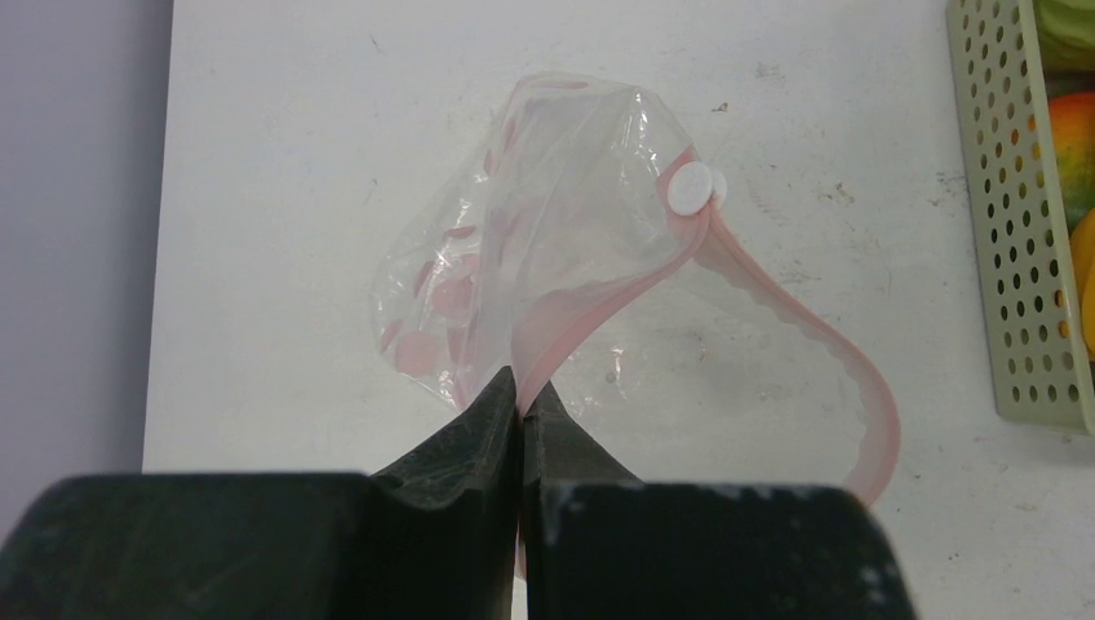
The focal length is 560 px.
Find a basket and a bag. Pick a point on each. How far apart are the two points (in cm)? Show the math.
Basket: pixel (1020, 231), depth ≈ 28.6 cm
Bag: pixel (674, 341), depth ≈ 36.3 cm
Offset across the image ≈ 17.3 cm
Depth offset = 36.3 - 28.6 = 7.7 cm
Total distance = √(offset across the image² + depth offset²) = √(17.3² + 7.7²) = 18.9 cm
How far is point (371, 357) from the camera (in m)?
0.40
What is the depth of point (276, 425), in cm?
41.1
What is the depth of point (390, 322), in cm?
40.4
